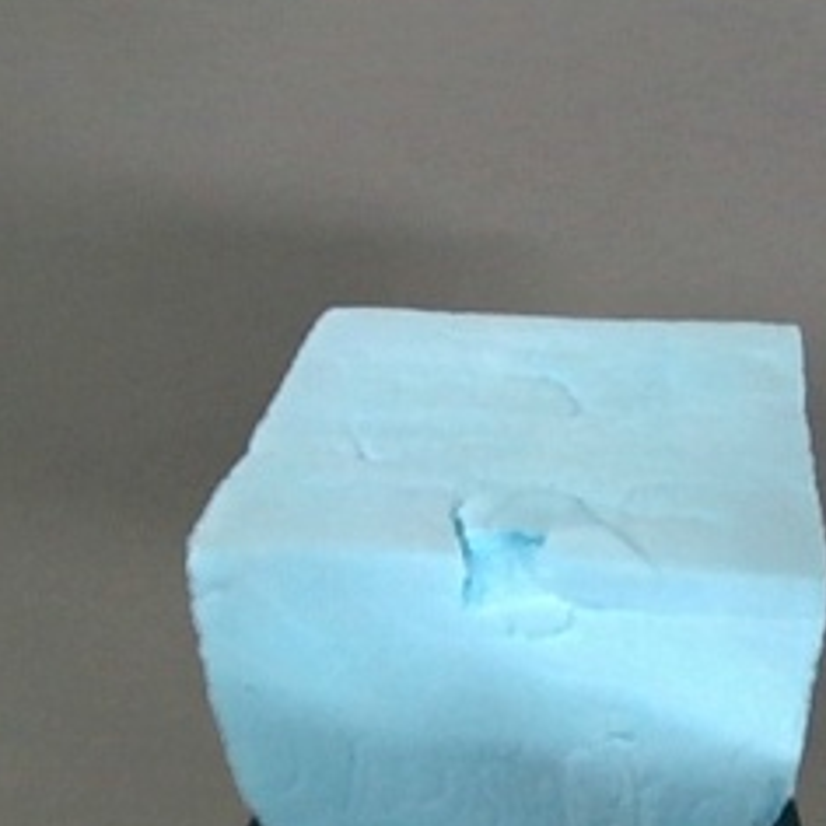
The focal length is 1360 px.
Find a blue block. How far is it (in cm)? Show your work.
Pixel: (509, 568)
Endpoints: (203, 655), (808, 679)
Apparent size = sqrt((808 - 203)^2 + (679 - 655)^2) = 605 px
Physical size: about 5.9 cm
Distance from the camera = focal length * physical size / apparent size = 1360 * 5.9 / 605 = 13.3 cm
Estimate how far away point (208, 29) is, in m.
0.251
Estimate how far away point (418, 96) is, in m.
0.255
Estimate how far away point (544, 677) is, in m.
0.132
